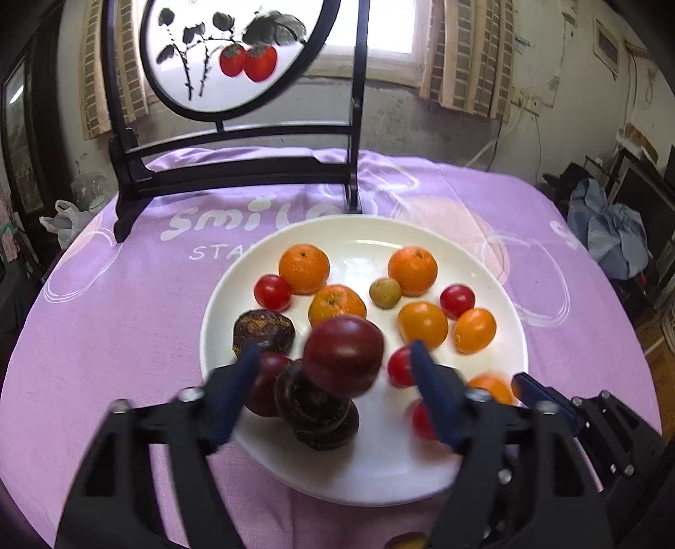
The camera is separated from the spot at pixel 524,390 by 10 cm.
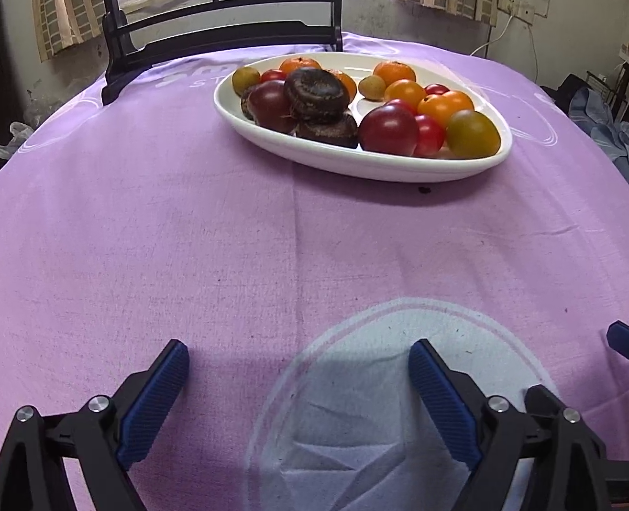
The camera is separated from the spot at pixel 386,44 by 41 cm.
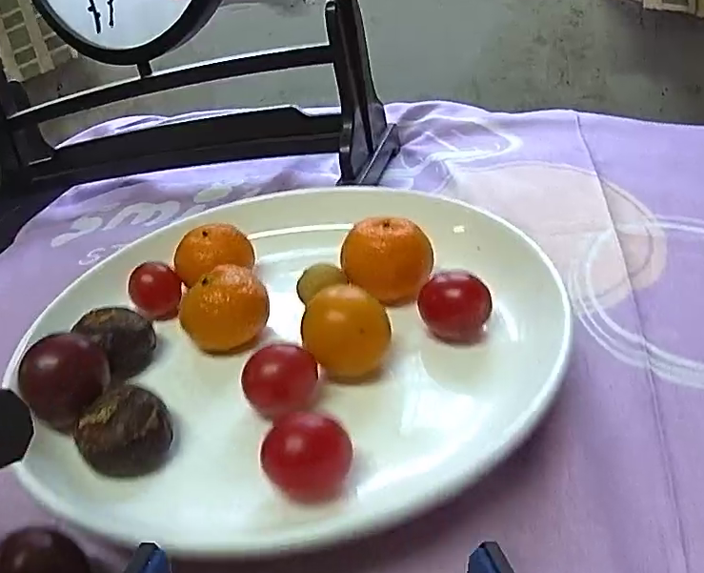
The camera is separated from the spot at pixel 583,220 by 33 cm.
